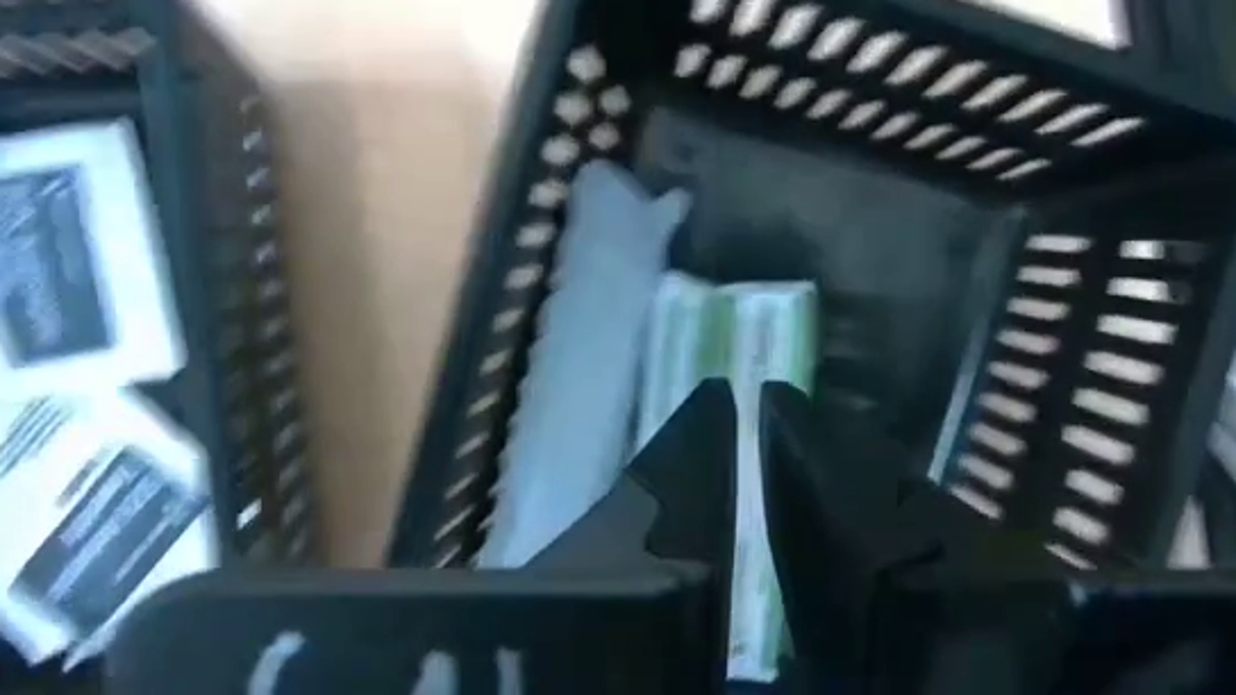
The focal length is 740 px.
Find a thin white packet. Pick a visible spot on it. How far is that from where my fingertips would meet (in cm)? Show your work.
Where the fingertips would meet: at (752, 421), depth ≈ 11.0 cm
Thin white packet: at (67, 321), depth ≈ 15.1 cm
Forward = object depth - fingertip depth = 15.1 - 11.0 = 4.1 cm
Right of the fingertips ≈ -13.8 cm
Down from the fingertips ≈ -1.3 cm
Distance = √(forward² + right² + down²) = √(4.1² + (-13.8)² + (-1.3)²) = 14.5 cm
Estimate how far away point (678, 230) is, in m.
0.16
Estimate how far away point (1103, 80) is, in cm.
11.2
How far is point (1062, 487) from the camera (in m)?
0.14
